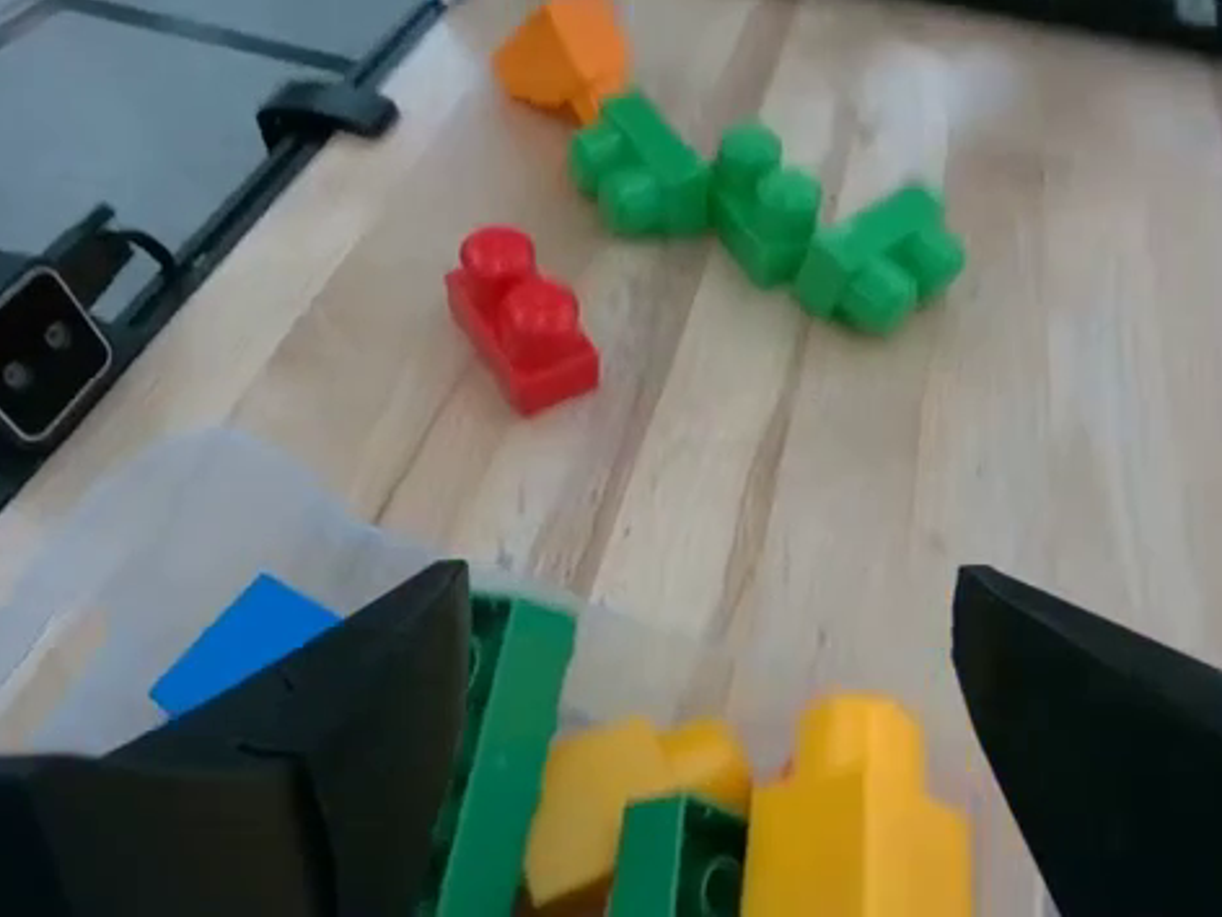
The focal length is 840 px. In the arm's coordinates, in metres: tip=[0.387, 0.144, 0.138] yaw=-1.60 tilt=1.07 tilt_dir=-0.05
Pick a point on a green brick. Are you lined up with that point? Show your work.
Green brick: at (682, 840)
Where the gripper would land if it went straight down: (681, 789)
Error right in the image ≈ 0.000 m
Error up in the image ≈ -0.010 m
Image right, in the arm's axes = (cos(yaw), sin(yaw)) = (cos(-1.60), sin(-1.60)) = (-0.029, -1.000)
Image up, in the arm's axes = (-sin(yaw), cos(yaw)) = (1.000, -0.029)
Move = error right * image right + error up * image up = 0.000 * (-0.029, -1.000) + (-0.010) * (1.000, -0.029) = (-0.010, 0.000) m
Goal = tip + move = (0.387, 0.144) + (-0.010, 0.000) = (0.377, 0.144) m
Distance to move = sqrt((-0.010)^2 + 0.000^2) = 0.010 m
Lined up (within 0.02 m)? 0.010 < 0.02, so yes
